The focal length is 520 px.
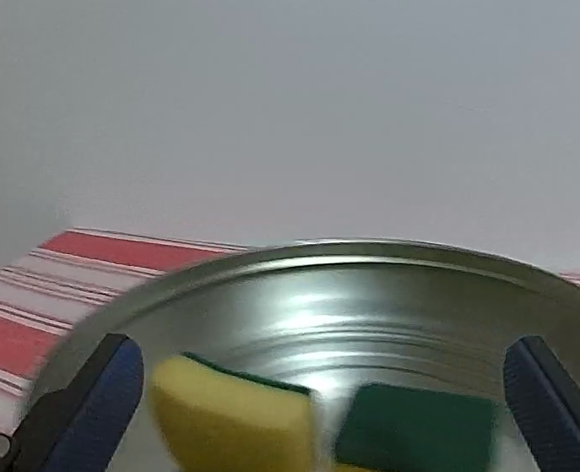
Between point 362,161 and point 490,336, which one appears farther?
point 362,161

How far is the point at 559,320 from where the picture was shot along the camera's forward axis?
230 mm

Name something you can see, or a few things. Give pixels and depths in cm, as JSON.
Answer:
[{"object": "metal bowl", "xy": [359, 293], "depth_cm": 28.1}]

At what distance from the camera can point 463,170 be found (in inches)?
15.18

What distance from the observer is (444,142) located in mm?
381

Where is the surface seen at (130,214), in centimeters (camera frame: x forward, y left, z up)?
(49.3, 15.6, 2.0)

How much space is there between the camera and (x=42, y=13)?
0.43 meters

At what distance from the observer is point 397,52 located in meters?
0.36

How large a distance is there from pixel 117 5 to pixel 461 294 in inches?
14.33

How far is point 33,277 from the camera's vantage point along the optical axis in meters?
0.44

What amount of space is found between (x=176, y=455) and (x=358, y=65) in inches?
11.63

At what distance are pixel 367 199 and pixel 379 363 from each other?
0.18 metres

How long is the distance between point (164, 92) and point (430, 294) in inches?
11.34

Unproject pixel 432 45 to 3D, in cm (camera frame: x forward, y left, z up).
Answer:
(35.1, -10.3, 13.8)

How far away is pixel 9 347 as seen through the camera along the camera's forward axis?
330 mm

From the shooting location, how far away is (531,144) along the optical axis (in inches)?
14.24

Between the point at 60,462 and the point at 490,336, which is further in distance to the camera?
the point at 490,336
